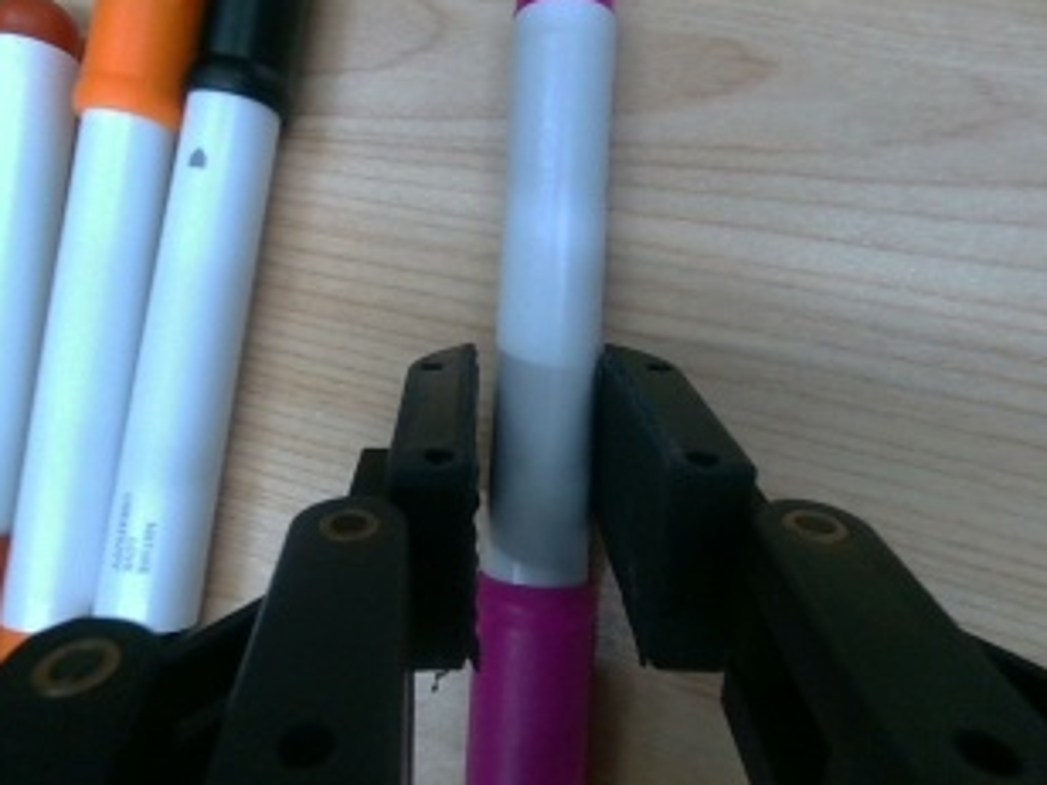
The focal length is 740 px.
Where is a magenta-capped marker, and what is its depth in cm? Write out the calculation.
Pixel: (555, 225)
Edge pixels: (496, 374), (591, 380)
Span in pixels = sqrt((591 - 496)**2 + (380 - 374)**2) = 95 px
Actual span ~ 1.2 cm
Depth = focal length * actual span / span in pixels = 740 * 1.2 / 95 = 9.3 cm
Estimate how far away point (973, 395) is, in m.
0.103
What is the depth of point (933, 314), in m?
0.105
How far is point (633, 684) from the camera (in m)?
0.109
